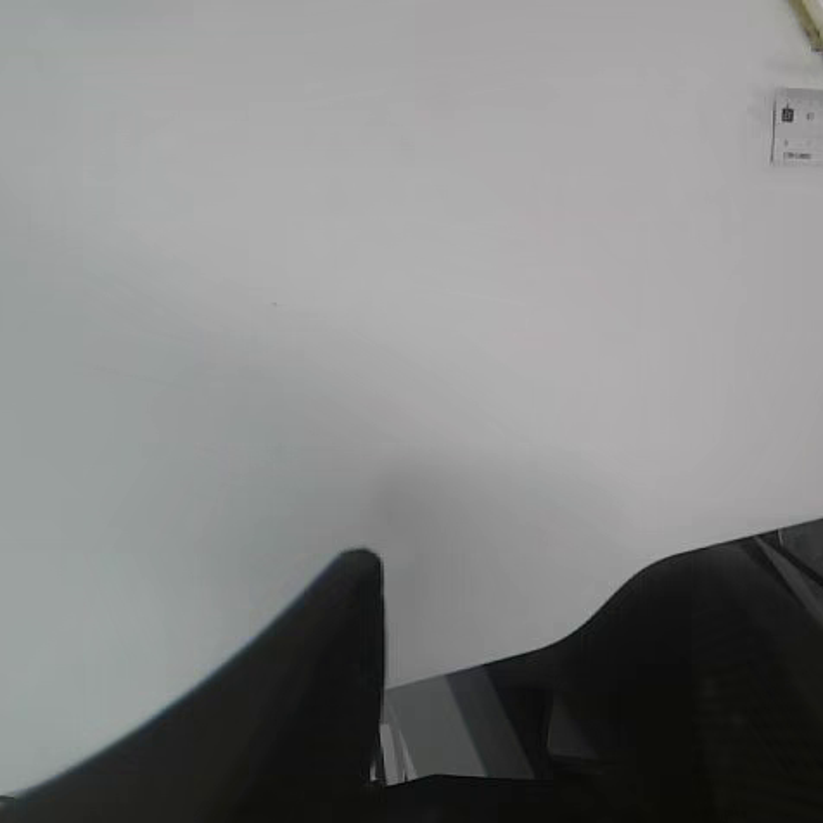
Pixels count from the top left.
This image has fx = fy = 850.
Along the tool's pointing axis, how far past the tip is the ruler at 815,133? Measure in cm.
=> Looks like 27.2cm.
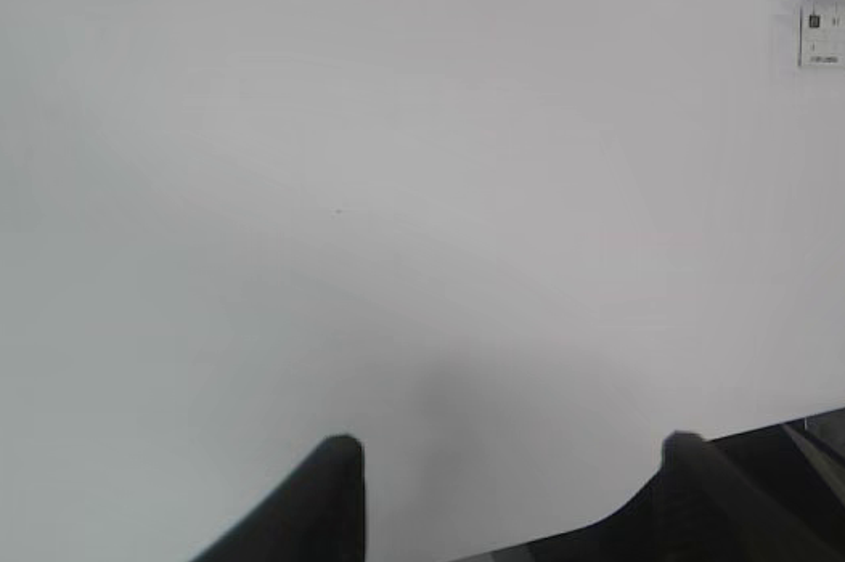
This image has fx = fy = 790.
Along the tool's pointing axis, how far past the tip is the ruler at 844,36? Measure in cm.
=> Looks like 26.5cm.
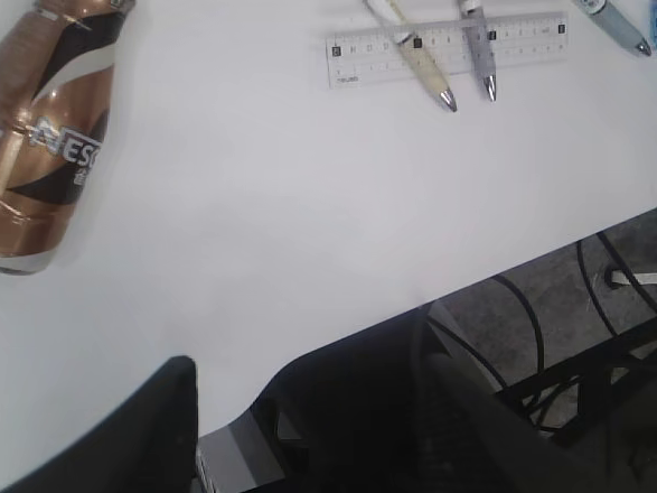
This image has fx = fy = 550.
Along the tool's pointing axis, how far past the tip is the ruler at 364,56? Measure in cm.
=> Looks like 24.1cm.
